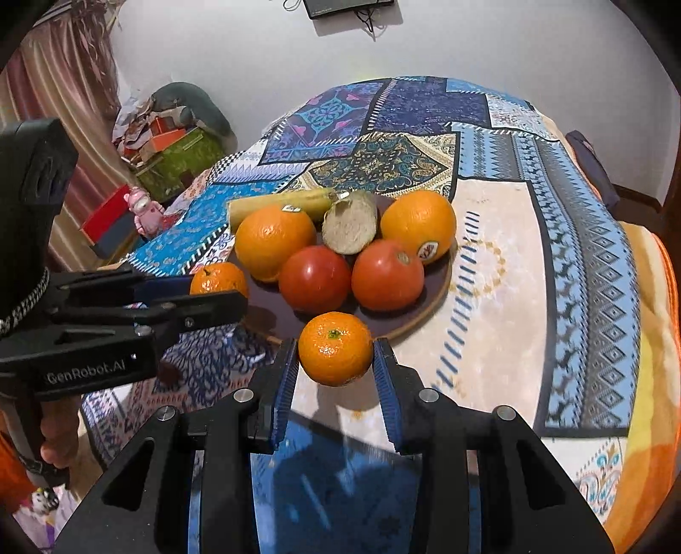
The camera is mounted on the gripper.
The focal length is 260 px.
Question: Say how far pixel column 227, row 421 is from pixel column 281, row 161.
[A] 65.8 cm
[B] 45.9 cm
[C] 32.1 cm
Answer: [B] 45.9 cm

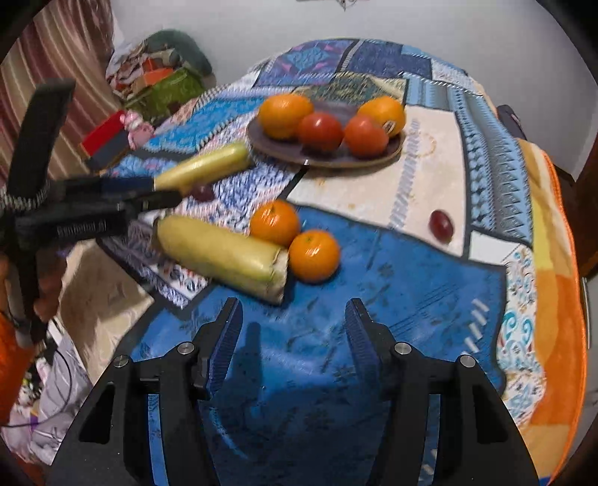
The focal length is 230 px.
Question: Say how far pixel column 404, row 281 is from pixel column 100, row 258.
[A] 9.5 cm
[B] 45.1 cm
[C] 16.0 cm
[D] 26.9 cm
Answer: [D] 26.9 cm

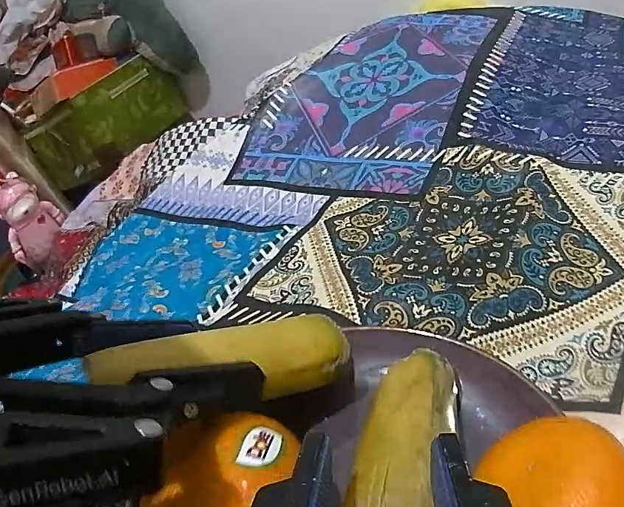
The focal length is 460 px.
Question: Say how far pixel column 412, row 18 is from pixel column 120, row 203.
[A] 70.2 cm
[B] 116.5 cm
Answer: [A] 70.2 cm

